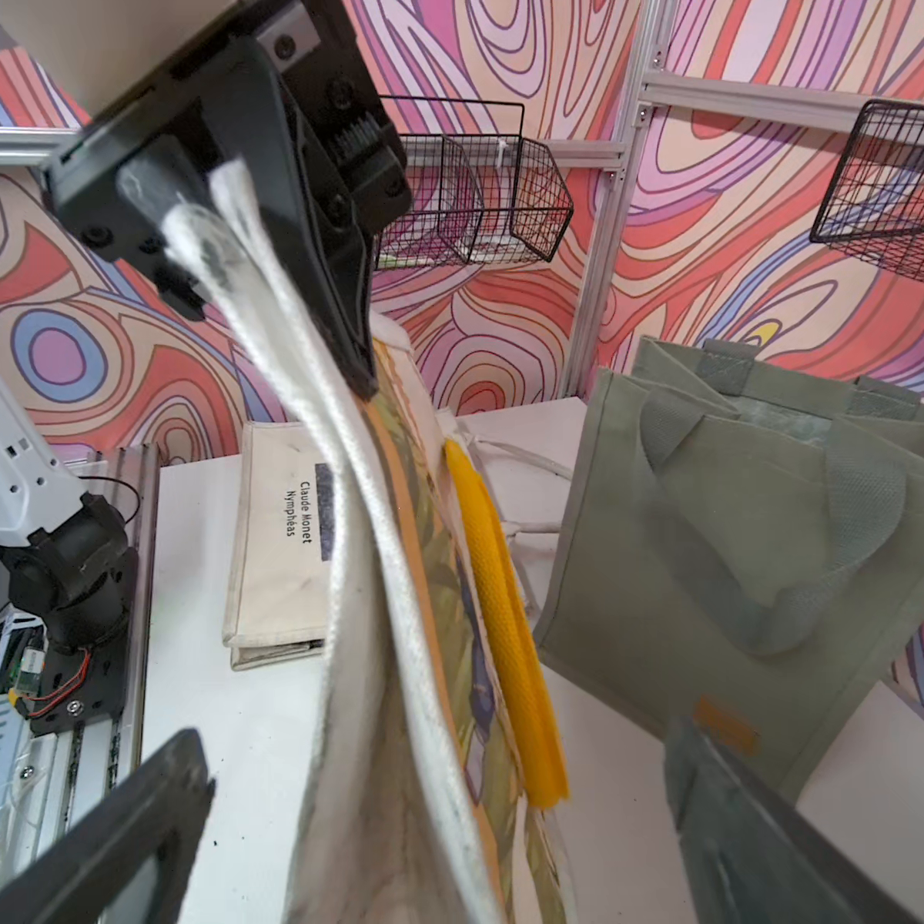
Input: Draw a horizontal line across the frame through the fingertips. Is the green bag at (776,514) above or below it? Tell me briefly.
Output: In the frame, the green bag at (776,514) is above the fingertips.
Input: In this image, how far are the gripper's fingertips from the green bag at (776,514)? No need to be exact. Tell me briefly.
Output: The green bag at (776,514) sits 36cm from the gripper's fingertips.
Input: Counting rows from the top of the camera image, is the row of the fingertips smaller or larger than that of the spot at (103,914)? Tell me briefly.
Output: The row number is smaller for the fingertips.
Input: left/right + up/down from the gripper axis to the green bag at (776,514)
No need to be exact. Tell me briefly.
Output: Shift 23cm right and 11cm down.
